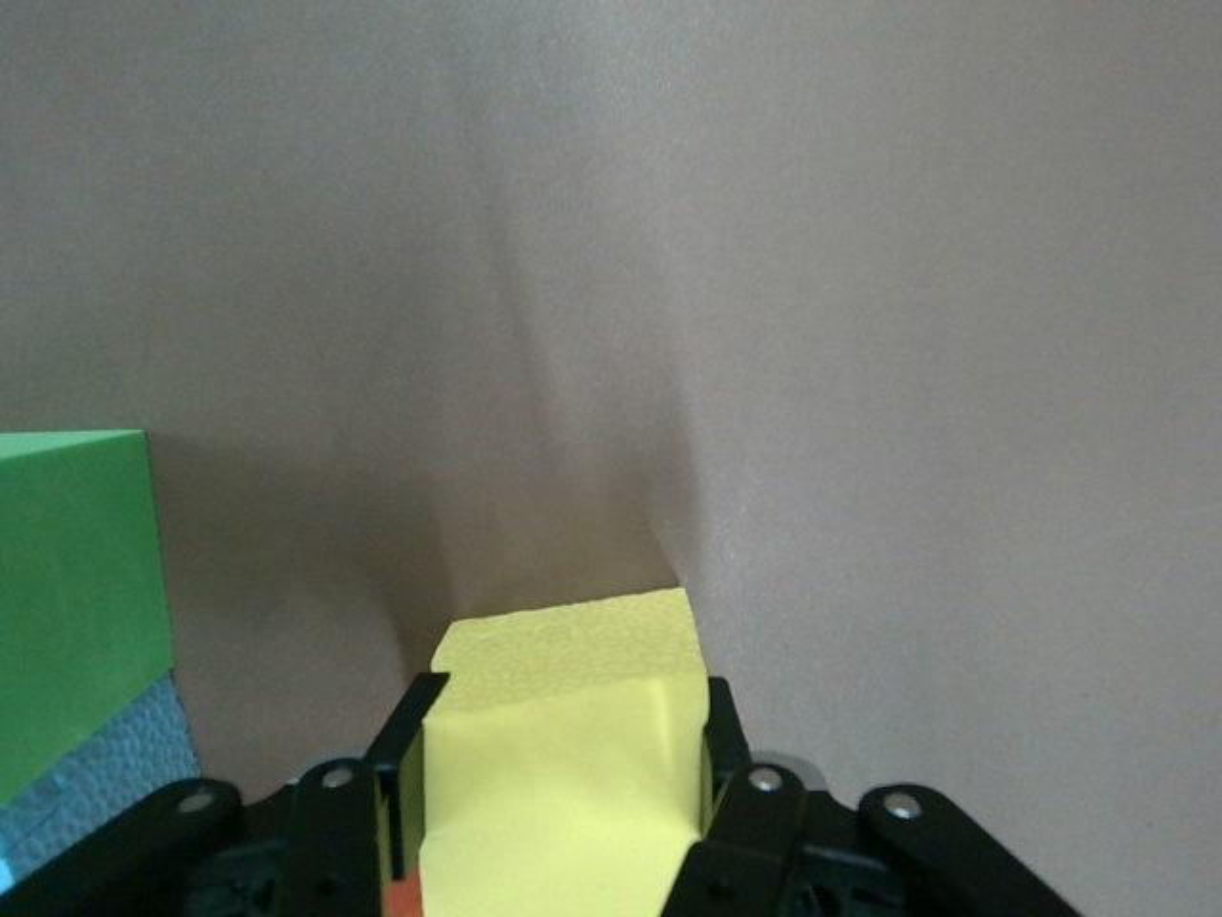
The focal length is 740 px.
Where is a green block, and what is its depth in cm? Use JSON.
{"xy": [83, 587], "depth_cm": 15.0}
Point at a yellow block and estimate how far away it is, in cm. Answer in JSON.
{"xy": [566, 721], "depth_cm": 13.9}
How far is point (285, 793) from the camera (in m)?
0.119
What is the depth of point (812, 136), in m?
0.177
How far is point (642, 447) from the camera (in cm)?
18.5
